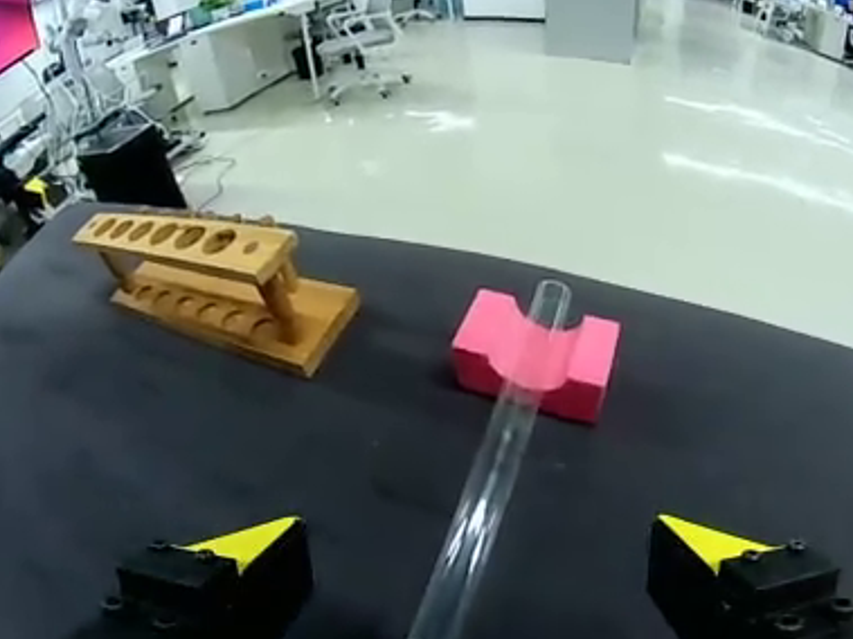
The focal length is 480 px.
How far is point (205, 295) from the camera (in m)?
0.306
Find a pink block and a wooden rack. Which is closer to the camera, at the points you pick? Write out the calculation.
Pink block: at (570, 372), depth ~ 22.6 cm
Wooden rack: at (194, 289), depth ~ 31.0 cm
Comparison: 22.6 < 31.0
Closer to the camera: pink block
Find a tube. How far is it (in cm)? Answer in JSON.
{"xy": [435, 633], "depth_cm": 18.0}
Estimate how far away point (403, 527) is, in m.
0.213
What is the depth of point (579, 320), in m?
0.296
